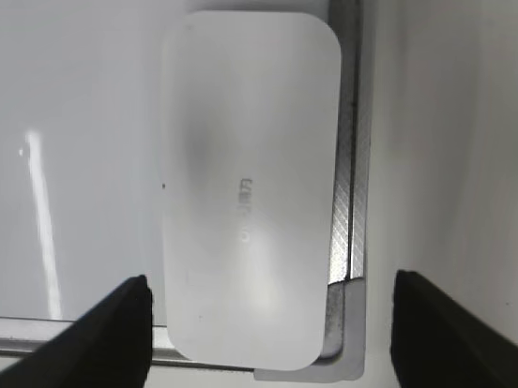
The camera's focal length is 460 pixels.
What planar nudge makes the fingers point straight at the eraser at 249,183, in centimetres?
=> left 0.6 cm, up 1.3 cm
how far ahead of the gripper tips is the eraser at 249,183 along its axis
[A] 10.3 cm [B] 1.6 cm [C] 3.0 cm [D] 5.5 cm
=> [D] 5.5 cm
